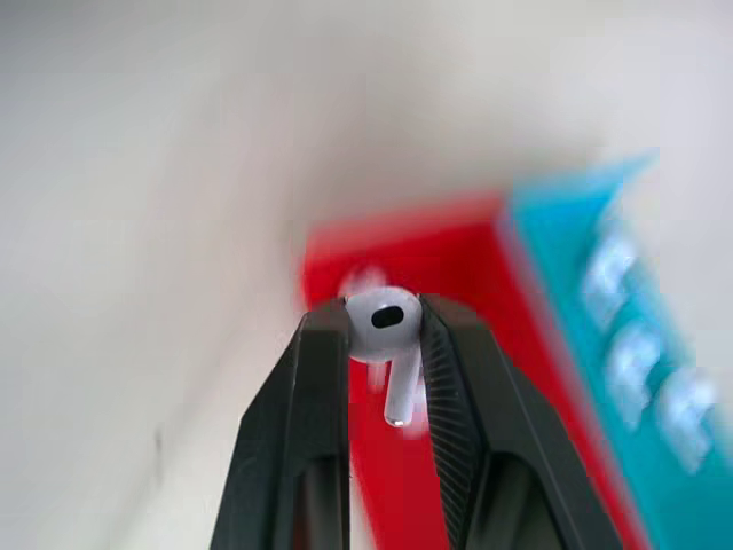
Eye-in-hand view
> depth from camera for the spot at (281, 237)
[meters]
0.192 m
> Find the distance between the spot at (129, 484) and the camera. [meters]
0.155 m
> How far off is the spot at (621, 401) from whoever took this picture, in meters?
0.173 m
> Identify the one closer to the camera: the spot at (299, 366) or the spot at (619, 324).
The spot at (299, 366)
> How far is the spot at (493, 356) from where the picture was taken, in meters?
0.070 m
